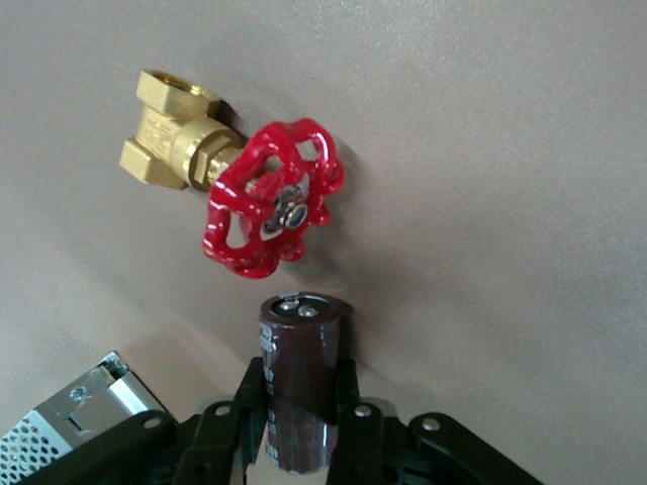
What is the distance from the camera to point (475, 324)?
5.47 inches

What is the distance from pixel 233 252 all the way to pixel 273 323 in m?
0.035

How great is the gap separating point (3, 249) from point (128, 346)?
3.15 inches

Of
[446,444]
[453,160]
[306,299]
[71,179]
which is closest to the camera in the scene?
[446,444]

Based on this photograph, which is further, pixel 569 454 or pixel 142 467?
pixel 569 454

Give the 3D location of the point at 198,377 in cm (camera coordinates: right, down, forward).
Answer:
(-6.0, 6.1, 18.3)

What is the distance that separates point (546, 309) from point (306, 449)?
9.7 centimetres

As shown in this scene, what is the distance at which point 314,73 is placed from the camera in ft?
0.424

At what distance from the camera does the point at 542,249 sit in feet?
0.413

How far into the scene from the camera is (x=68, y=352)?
203 millimetres

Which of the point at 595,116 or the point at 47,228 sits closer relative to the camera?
the point at 595,116

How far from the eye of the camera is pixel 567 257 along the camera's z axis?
0.408ft

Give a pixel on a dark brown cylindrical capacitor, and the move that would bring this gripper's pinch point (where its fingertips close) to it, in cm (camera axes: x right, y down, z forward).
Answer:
(300,369), offset (0.1, -2.0, -3.0)

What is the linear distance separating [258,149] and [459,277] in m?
0.082

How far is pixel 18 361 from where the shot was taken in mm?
215

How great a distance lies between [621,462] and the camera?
139 mm

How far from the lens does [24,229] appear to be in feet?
0.609

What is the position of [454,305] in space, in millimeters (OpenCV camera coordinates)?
(45, 21, 139)
